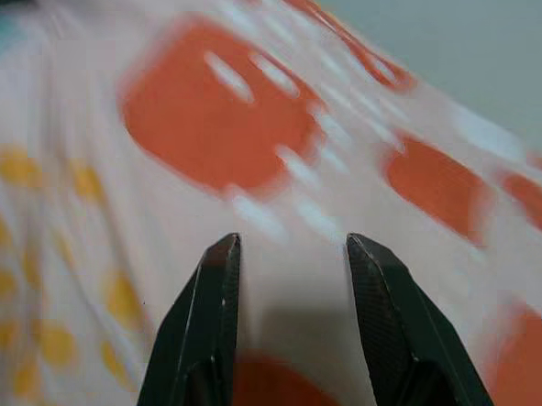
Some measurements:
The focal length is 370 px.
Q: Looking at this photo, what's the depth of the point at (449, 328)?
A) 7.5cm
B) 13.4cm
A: A) 7.5cm
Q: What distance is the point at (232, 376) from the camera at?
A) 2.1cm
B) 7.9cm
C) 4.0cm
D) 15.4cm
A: B) 7.9cm
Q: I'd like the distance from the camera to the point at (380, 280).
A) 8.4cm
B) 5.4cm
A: A) 8.4cm
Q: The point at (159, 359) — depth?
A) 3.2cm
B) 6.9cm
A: B) 6.9cm
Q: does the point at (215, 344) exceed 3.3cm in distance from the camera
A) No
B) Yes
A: B) Yes
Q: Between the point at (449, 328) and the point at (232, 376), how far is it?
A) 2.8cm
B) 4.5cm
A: B) 4.5cm
